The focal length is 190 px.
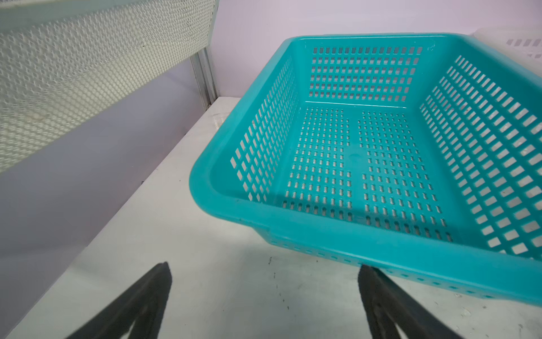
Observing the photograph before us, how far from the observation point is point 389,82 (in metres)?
0.323

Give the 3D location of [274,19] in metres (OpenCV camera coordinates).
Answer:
(0.016, -0.255, 0.353)

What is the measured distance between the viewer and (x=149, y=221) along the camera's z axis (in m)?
0.227

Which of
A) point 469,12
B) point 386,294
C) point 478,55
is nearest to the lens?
point 386,294

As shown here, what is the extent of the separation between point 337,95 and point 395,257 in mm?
330

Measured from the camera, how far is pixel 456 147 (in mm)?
221

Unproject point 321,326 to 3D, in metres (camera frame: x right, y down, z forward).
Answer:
(0.043, 0.116, 0.147)

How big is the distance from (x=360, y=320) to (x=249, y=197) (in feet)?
0.418

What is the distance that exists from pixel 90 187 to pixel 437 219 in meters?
0.408

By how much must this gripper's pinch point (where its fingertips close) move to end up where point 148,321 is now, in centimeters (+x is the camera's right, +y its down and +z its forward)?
(-4.8, 0.9, -1.5)

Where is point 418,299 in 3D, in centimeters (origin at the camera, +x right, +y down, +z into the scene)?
(12.3, 10.0, 15.3)

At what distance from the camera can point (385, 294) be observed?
0.253 ft

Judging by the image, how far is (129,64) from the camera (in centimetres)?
13.2

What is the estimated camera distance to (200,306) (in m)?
0.164

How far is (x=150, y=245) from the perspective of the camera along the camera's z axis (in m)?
0.206

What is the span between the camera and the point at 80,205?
239 millimetres

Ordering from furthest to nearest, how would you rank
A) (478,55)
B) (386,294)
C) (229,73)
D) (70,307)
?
(229,73) → (478,55) → (70,307) → (386,294)

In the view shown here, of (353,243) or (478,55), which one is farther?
(478,55)

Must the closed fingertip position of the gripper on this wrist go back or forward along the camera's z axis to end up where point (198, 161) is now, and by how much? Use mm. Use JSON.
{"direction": "forward", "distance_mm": 38}

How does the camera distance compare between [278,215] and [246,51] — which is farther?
[246,51]

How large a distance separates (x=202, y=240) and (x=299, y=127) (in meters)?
0.219

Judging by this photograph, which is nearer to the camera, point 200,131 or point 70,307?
point 70,307

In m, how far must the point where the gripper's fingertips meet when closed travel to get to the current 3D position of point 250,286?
0.092

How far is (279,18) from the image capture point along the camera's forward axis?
350 millimetres

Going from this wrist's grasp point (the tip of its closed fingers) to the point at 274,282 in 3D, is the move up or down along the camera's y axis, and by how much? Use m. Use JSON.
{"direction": "down", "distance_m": 0.046}

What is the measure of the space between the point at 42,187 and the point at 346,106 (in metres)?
0.437

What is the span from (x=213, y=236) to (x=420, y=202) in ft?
0.755
